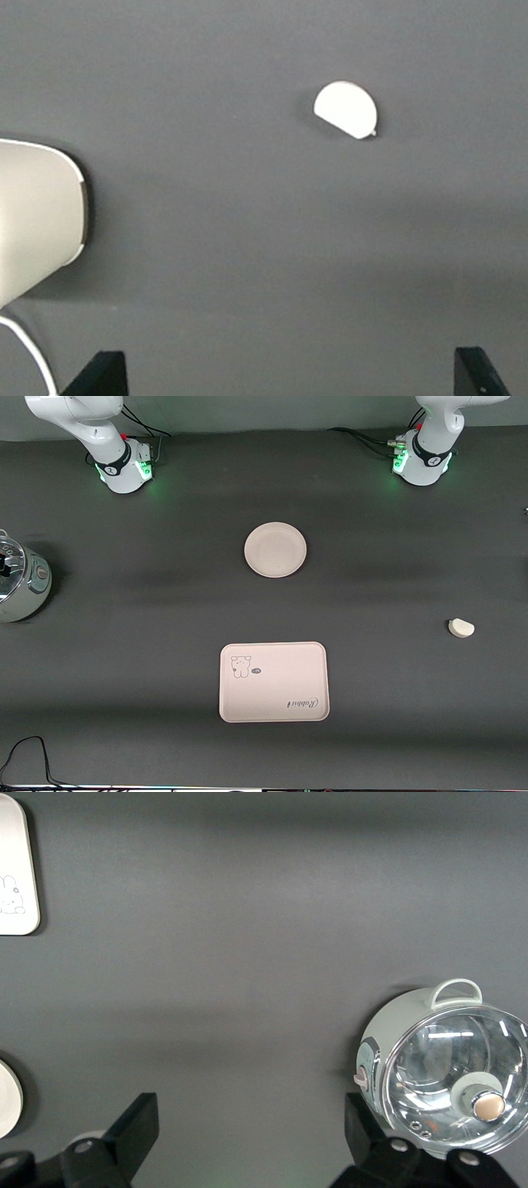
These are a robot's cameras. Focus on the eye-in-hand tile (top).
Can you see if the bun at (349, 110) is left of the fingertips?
No
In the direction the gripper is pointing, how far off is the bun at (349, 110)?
38.2 cm more.
